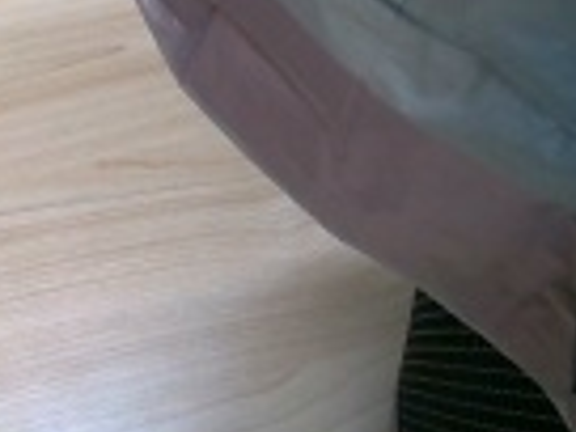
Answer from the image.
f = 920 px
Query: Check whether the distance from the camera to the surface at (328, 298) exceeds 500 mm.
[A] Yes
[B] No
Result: B
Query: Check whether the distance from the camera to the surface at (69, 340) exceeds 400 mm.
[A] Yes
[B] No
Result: B
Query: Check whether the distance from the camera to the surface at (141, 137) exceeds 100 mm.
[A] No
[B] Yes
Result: B
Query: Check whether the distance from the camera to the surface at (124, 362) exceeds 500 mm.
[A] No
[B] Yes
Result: A
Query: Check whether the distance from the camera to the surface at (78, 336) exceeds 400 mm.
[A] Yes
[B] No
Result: B
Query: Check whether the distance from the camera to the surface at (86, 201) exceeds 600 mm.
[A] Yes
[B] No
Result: B
